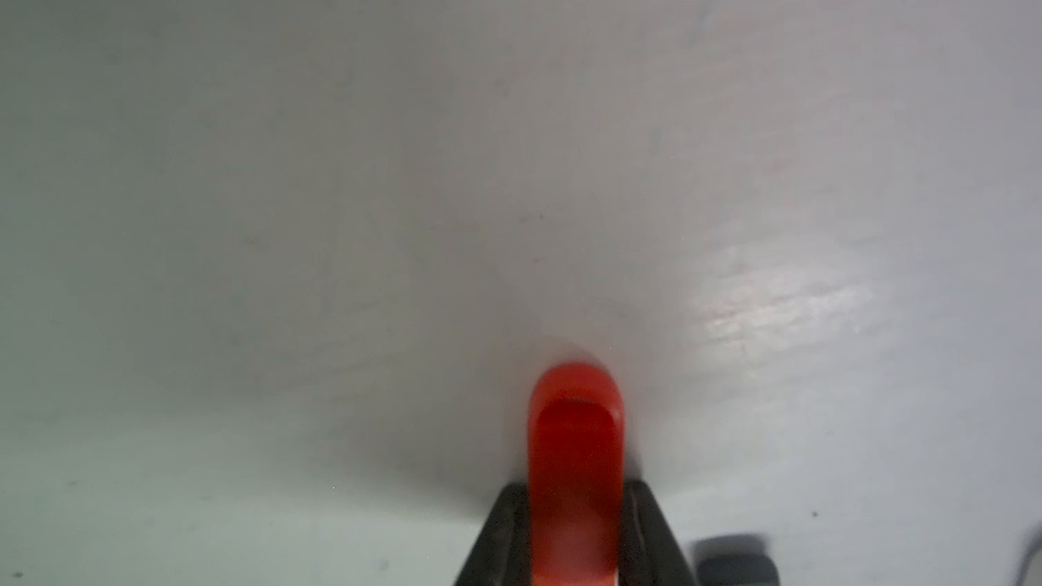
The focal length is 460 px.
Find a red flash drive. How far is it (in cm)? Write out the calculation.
Position in the image: (574, 429)
Endpoints: (529, 502), (620, 502)
Apparent size = 620 - 529 = 91 px
Actual size ~ 1.6 cm
Depth = focal length * actual size / apparent size = 460 * 1.6 / 91 = 8.1 cm
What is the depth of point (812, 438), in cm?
8.7
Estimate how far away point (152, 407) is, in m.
0.08
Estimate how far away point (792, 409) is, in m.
0.09
